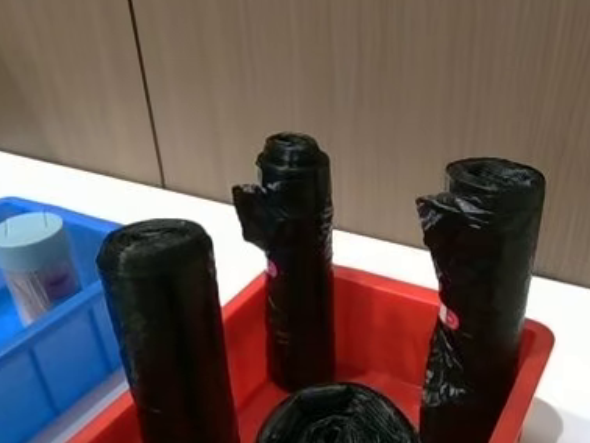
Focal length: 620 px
1. When you look at this picture and think about how far things are from the camera, which would you say is nearer, the spot at column 436, row 147 or the tub at pixel column 30, row 264? Reply in plain English.
Of the tub at pixel column 30, row 264 and the spot at column 436, row 147, the one nearer the lens is the tub at pixel column 30, row 264.
2. What's the distance from my viewpoint to the spot at column 294, row 163, in inches? Reply in plain English.
Along the camera's viewing axis, the spot at column 294, row 163 is 12.7 inches out.
3. Estimate how far from the lens the spot at column 174, row 323 is. Measure in inches. Reply in plain English.
The distance between the camera and the spot at column 174, row 323 comes out to 9.4 inches.
4. Need the closer of the spot at column 35, row 88 and the spot at column 305, row 434 to the camera. Reply in plain English.
Between the spot at column 35, row 88 and the spot at column 305, row 434, the one more in the foreground is the spot at column 305, row 434.
5. Please report the distance between the lens and the spot at column 250, row 386. Measure in inches. Reply in plain English.
The estimated depth of the spot at column 250, row 386 from the camera is 14.9 inches.
6. Tell me how far into the scene the spot at column 550, row 393 sits, measured from the camera. Measure in inches. Reply in plain English.
The estimated depth of the spot at column 550, row 393 from the camera is 14.9 inches.
7. Let me check the distance from the spot at column 250, row 386 to the tub at pixel column 30, row 264. Measure in inches. Reply in plain English.
Taking depth into account, the spot at column 250, row 386 and the tub at pixel column 30, row 264 are 6.7 inches apart.
